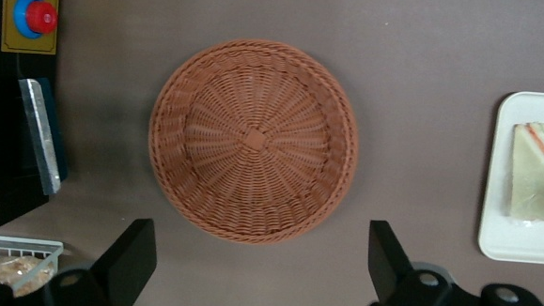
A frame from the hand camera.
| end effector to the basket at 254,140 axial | 37.9cm. |
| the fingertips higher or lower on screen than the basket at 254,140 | Lower. |
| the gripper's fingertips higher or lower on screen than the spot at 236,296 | Higher. |
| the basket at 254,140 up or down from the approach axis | Down. |
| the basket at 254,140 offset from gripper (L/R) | Left: 4.2cm. |
